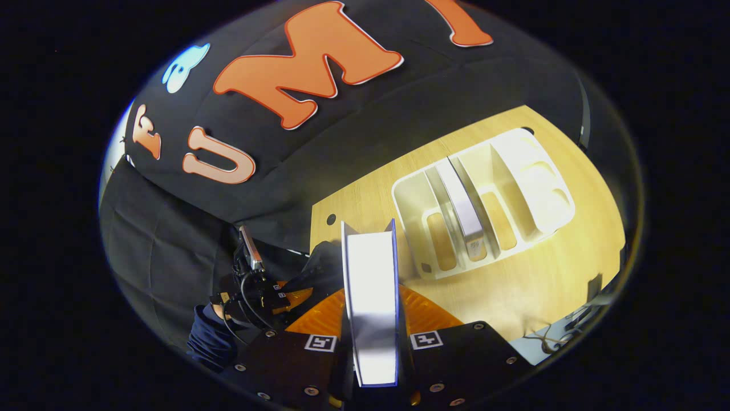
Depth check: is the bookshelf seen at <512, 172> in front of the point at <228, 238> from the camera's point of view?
Yes
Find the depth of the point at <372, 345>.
Maybe 9.0 cm.
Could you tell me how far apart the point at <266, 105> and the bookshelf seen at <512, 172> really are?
Close to 56.3 cm.
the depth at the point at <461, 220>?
Around 24.1 cm.
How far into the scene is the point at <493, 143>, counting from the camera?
Estimated at 28.9 cm.
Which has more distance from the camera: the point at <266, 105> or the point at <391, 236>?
The farther one is the point at <266, 105>.
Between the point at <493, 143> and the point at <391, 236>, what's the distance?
Approximately 35.1 cm.
